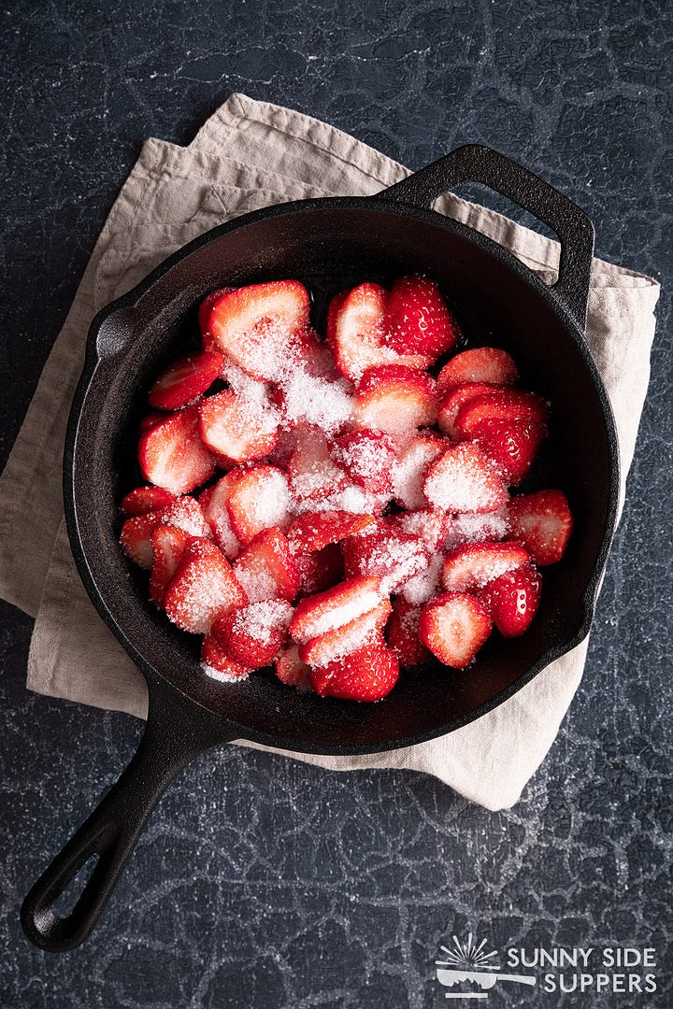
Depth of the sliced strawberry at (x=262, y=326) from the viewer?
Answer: 59.4 centimeters.
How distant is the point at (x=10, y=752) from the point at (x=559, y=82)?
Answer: 39.2 centimeters.
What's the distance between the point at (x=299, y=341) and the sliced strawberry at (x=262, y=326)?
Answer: 1.8 centimeters.
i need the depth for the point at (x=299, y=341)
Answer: 59.9 centimeters.
